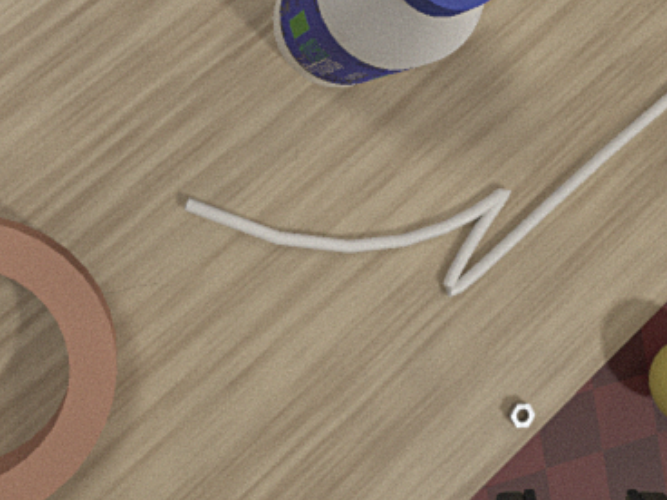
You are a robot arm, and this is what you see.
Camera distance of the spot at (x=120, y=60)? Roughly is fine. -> 13 inches.
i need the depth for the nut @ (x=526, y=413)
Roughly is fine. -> 15 inches.
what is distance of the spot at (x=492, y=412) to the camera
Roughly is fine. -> 15 inches.
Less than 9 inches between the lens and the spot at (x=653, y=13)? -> No.
